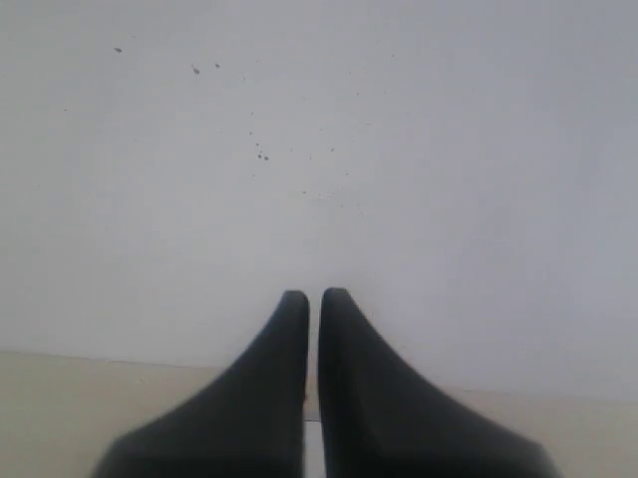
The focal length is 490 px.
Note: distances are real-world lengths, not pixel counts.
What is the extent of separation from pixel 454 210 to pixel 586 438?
1.328ft

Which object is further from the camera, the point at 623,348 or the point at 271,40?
the point at 623,348

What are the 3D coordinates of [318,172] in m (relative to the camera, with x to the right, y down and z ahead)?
(0.002, -0.058, 0.643)

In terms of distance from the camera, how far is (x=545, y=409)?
0.806 metres

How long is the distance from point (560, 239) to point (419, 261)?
0.213 meters

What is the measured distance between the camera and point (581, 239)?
0.730m

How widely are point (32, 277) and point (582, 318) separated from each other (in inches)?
31.40

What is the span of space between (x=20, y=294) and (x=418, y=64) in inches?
22.89

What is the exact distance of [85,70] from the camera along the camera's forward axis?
0.574m

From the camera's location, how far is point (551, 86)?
643mm

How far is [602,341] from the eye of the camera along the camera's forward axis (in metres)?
0.800

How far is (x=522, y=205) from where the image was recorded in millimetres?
698

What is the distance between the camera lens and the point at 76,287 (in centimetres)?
64.1

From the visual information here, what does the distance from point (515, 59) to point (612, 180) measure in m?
0.237

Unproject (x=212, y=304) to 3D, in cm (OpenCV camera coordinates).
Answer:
(-14.4, 12.1, 68.0)

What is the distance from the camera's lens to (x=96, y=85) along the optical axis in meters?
0.579

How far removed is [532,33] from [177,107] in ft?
1.472

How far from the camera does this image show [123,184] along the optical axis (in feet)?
2.013

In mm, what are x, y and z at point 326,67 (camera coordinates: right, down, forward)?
(11, -184, 604)
